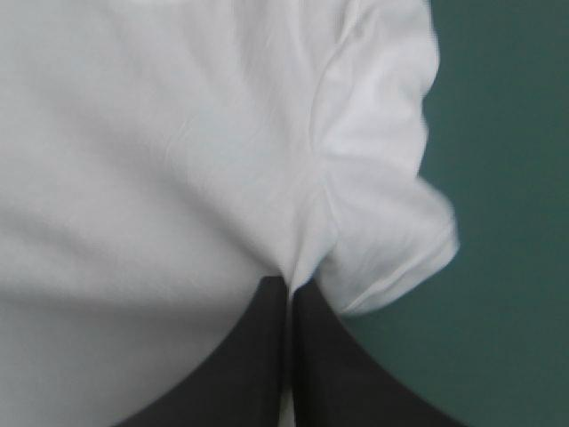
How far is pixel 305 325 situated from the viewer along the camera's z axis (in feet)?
0.301

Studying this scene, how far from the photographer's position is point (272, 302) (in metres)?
0.101

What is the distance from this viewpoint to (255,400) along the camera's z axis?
6.6 cm

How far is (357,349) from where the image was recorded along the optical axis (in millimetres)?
83

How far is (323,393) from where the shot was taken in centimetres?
6.8

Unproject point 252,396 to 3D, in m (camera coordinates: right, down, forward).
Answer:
(-0.005, 0.031, 0.067)

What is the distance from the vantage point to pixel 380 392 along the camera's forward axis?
0.225ft

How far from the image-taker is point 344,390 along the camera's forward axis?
6.9 cm

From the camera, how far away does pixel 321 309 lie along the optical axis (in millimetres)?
98

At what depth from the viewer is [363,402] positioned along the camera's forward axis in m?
0.065
